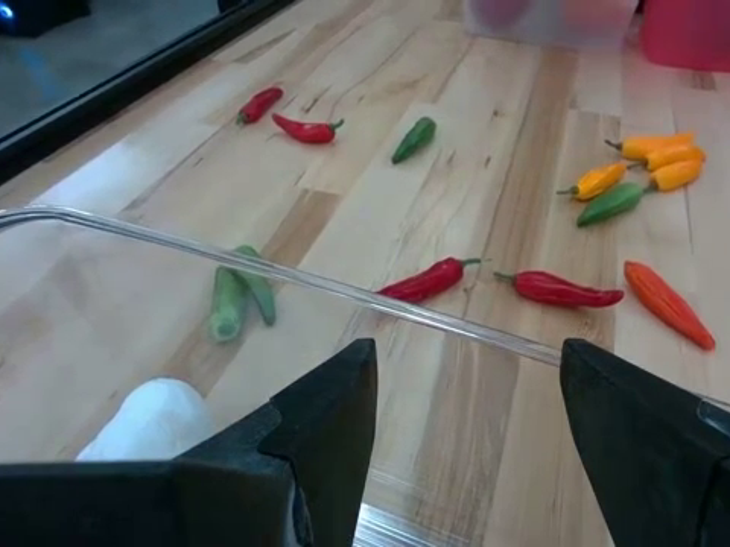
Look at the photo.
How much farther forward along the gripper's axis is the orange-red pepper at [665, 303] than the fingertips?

13.8 centimeters

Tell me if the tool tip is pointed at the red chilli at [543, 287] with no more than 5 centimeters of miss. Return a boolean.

false

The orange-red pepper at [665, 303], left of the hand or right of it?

right

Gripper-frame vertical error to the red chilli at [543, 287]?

3.8 centimeters down

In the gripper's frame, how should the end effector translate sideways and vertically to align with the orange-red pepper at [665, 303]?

11.4 centimeters right and 4.3 centimeters down

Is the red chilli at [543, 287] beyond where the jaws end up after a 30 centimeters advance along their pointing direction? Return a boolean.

false

